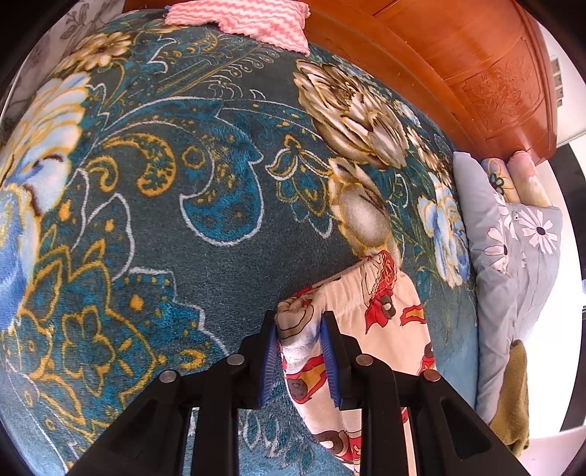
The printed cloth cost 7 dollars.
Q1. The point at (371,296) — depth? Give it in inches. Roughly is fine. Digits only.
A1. 6

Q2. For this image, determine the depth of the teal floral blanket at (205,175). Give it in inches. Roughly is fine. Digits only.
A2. 5

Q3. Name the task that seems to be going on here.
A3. Picking up or folding a cloth

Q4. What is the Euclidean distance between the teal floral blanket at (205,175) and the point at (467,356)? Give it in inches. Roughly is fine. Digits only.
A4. 17

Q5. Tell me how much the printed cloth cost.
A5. The printed cloth cost 7 dollars.

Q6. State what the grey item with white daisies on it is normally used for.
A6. It looks like a pillow, which is normally used to support the head while resting.

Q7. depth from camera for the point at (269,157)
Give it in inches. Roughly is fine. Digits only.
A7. 6

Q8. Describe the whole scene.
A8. A black two-fingered gripper is at a pale cloth with red and brown cartoon prints, which lies on a dark teal cover patterned with large flowers and gold swirls. A carved reddish-brown wooden panel curves along the top right, with a grey daisy-print item and other soft items on the right. A pink and white zigzag-patterned fabric sits at the top.

